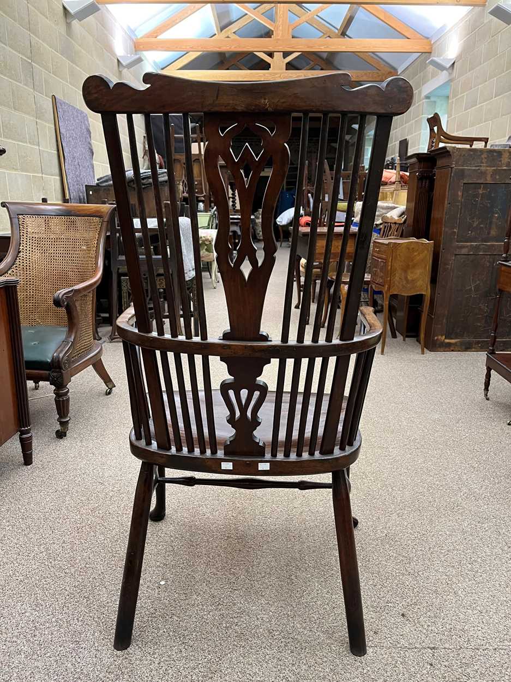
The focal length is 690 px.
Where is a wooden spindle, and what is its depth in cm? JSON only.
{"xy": [290, 286], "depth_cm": 126.9}
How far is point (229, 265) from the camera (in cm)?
126.9
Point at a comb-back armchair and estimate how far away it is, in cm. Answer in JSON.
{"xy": [246, 400], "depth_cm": 137.3}
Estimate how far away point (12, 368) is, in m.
2.287
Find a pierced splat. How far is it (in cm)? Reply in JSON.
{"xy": [248, 258], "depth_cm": 124.3}
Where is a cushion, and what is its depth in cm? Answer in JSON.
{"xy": [41, 345], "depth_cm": 261.9}
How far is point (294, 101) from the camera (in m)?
1.171
